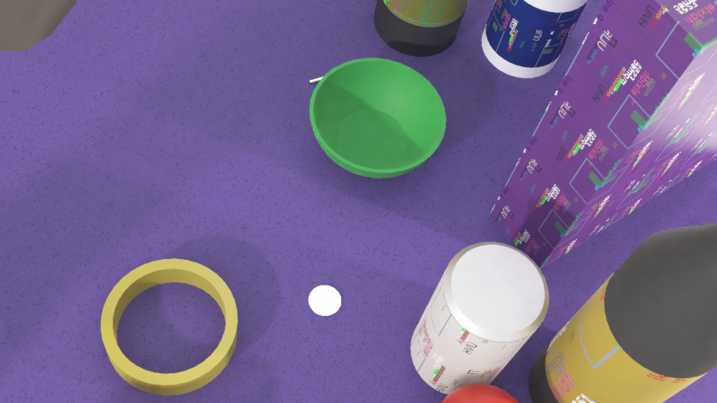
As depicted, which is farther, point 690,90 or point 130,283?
point 130,283

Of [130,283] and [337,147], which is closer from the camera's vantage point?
[130,283]

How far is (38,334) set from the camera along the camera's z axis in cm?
61.0

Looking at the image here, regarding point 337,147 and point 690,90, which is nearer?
point 690,90

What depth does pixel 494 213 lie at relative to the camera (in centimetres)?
69.4

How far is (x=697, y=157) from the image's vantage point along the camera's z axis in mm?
689

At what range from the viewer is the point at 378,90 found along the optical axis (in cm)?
72.5

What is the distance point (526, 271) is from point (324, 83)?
0.24 metres

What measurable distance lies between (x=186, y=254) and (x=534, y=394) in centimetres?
27.1

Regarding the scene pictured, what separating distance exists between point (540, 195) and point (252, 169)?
0.734 feet

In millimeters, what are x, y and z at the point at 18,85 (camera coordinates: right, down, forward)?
(-271, -92, 703)

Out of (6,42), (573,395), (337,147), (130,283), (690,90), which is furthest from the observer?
(337,147)

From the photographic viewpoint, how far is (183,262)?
0.62 m

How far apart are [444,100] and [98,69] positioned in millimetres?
288

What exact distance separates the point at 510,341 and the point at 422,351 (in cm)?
9.2

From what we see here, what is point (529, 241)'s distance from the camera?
2.191ft

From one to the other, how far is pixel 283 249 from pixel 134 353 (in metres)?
0.13

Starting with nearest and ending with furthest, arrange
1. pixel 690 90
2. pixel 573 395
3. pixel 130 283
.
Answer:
pixel 690 90, pixel 573 395, pixel 130 283

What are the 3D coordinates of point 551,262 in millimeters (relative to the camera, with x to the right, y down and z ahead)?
(150, 48, 686)

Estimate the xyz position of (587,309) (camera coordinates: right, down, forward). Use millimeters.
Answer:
(139, 66, 536)

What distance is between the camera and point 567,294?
2.212 feet

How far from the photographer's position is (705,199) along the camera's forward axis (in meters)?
0.73

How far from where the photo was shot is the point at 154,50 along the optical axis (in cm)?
73.6
